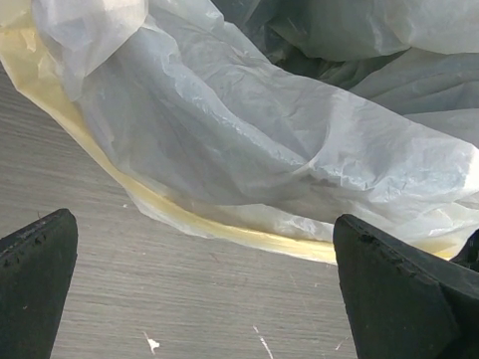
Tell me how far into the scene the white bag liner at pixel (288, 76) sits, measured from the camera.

0.165 m.

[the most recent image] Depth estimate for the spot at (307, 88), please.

0.157 m.

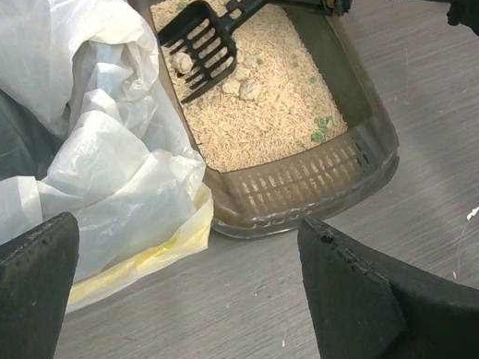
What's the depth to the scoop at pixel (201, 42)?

0.483 m.

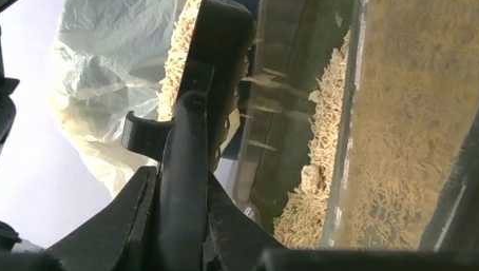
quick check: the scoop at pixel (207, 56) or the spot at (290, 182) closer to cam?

The scoop at pixel (207, 56).

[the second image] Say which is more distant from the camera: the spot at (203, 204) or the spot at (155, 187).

The spot at (203, 204).

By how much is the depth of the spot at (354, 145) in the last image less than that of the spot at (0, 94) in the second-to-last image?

0.150 m.

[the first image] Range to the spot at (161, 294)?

0.383 m.

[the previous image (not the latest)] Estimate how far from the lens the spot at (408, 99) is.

0.583 m.

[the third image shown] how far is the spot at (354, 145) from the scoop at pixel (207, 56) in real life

0.065 m.

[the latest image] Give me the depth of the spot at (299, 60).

0.388 m.

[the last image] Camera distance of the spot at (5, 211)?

0.970 m.

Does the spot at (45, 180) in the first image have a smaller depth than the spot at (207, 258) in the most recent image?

No.

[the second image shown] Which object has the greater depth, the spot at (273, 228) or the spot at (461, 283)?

The spot at (461, 283).

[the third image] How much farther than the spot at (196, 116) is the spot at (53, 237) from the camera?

0.860 m.

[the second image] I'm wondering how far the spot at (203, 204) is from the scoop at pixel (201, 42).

0.262 m.

